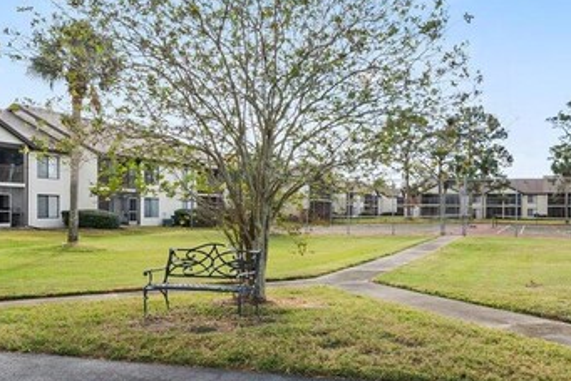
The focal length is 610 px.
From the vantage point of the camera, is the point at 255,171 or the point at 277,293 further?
the point at 277,293

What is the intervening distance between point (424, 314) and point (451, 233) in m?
31.0

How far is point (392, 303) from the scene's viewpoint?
1057cm

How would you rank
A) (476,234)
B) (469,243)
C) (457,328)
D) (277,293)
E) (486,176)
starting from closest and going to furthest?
(457,328), (277,293), (469,243), (476,234), (486,176)

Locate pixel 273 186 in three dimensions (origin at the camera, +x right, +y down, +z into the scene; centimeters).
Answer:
(-18, -6, 1007)

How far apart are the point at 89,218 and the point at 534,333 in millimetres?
37671

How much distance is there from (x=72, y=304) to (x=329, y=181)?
505 centimetres

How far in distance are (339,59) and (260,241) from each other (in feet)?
10.5

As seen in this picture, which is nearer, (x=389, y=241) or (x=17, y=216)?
(x=389, y=241)

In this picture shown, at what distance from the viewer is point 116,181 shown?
960cm

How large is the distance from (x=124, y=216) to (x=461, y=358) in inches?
1803

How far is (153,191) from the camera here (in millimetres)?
10455

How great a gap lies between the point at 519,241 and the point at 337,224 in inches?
914

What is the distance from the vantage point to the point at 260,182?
10015mm

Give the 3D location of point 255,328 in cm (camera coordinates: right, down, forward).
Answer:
(-41, 192, 838)

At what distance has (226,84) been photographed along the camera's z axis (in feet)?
32.2

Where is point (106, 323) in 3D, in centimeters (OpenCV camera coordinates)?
(-264, 198, 910)

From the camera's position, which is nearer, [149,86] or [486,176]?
[149,86]

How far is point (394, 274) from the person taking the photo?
14905 mm

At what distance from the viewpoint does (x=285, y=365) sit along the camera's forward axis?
21.8 feet

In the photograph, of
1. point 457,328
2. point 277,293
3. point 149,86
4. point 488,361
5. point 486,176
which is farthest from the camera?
point 486,176

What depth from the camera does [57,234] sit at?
37252 millimetres

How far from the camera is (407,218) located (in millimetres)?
65568
